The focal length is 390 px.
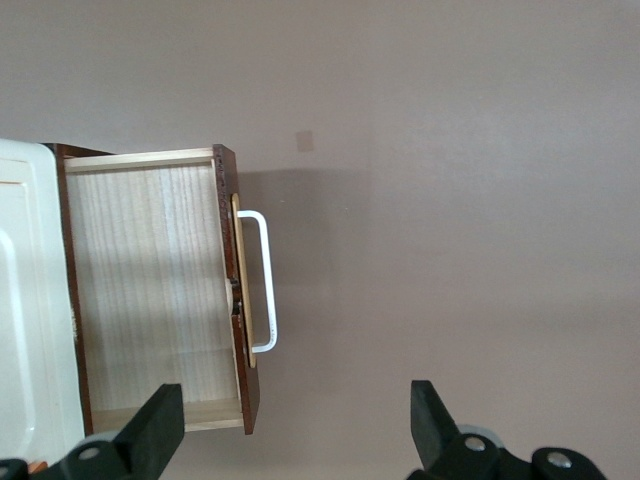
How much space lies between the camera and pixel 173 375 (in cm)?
47.5

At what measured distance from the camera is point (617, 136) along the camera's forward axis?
1.807 feet

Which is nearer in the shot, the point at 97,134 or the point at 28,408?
the point at 28,408

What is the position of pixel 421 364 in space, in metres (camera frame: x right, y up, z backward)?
(0.154, -0.186, -0.605)

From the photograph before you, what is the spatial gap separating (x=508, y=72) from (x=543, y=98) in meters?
0.062

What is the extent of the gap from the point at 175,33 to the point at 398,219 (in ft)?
1.376

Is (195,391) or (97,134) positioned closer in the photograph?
(195,391)

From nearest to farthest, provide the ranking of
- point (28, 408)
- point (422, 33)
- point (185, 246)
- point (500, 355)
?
1. point (28, 408)
2. point (185, 246)
3. point (422, 33)
4. point (500, 355)

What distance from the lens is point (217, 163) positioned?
0.419 metres

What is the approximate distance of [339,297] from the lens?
59.6 cm

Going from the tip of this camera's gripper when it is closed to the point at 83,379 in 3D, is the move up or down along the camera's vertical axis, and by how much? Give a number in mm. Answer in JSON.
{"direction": "down", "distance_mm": 93}

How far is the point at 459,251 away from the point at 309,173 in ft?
0.827

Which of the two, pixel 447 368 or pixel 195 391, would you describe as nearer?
pixel 195 391

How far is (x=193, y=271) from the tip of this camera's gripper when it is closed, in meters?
0.326

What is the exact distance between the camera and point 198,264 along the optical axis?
456 millimetres

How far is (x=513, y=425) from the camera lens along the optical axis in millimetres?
613

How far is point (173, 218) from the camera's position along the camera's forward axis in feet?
1.470

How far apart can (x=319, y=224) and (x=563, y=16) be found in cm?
44.3

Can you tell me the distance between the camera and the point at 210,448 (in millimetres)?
639

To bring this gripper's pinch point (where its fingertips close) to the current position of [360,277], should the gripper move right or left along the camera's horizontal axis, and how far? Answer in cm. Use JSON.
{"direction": "right", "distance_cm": 6.9}

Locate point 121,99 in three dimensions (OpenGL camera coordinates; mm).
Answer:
(-297, 215, -568)

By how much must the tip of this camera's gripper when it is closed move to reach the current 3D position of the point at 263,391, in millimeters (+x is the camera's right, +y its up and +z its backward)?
(-83, -182, -458)

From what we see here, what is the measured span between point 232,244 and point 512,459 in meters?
0.361

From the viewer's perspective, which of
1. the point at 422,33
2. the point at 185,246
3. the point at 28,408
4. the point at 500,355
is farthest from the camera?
the point at 500,355

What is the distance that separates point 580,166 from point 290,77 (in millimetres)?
438

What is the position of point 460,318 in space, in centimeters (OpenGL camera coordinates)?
(21.1, -11.2, -59.3)

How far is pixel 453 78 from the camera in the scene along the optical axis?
1.797 ft
